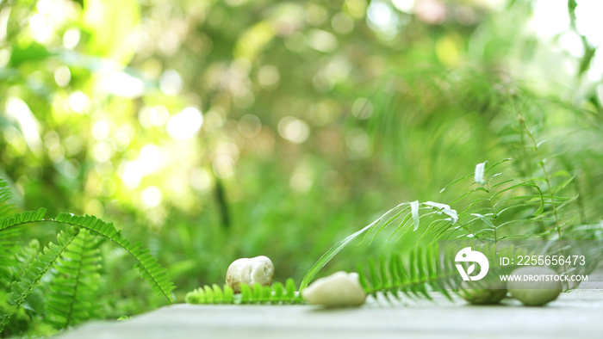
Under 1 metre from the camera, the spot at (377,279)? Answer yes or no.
Yes.
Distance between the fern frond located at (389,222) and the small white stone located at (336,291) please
0.119 metres.
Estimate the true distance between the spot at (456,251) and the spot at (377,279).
0.081 metres.
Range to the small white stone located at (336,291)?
0.615 metres.
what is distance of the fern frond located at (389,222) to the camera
0.701 metres.
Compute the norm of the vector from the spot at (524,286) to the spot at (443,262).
0.078 metres.
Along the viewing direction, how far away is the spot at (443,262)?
0.655 metres.
